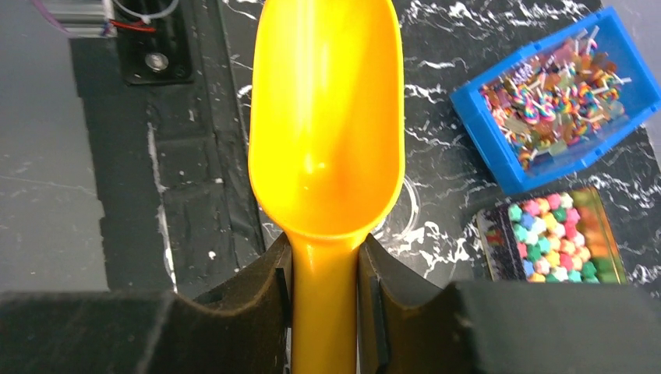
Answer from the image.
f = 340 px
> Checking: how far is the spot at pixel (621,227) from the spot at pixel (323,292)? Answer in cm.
approximately 63.2 cm
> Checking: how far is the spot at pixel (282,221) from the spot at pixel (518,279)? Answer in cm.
approximately 38.0 cm
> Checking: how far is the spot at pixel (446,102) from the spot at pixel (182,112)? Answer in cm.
approximately 34.3 cm
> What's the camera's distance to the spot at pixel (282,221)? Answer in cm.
approximately 11.7 cm
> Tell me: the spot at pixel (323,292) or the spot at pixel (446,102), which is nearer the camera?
the spot at pixel (323,292)
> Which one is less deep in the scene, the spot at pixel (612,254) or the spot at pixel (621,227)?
the spot at pixel (612,254)
